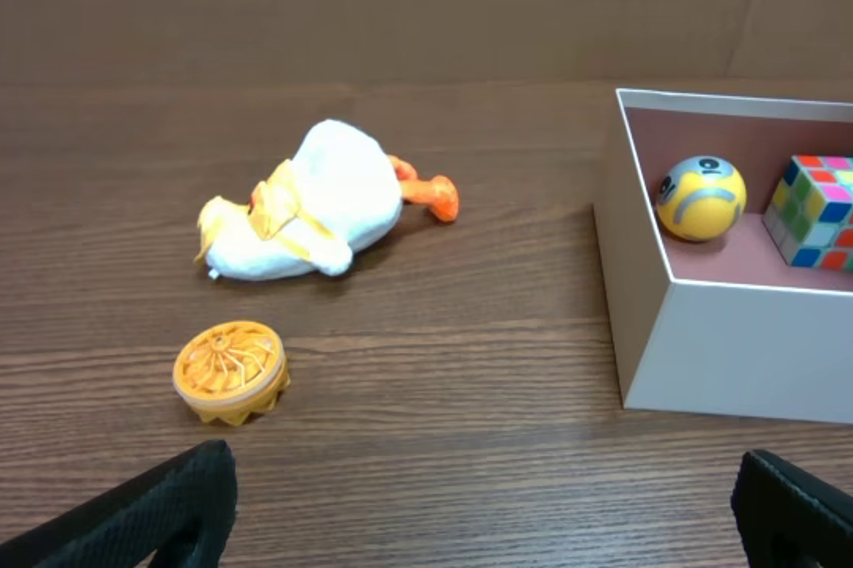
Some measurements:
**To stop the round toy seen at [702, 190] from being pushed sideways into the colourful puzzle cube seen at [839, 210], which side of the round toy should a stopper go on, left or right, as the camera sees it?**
Right

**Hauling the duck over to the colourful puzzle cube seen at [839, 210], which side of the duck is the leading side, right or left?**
Right

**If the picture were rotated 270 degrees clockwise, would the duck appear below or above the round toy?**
Below

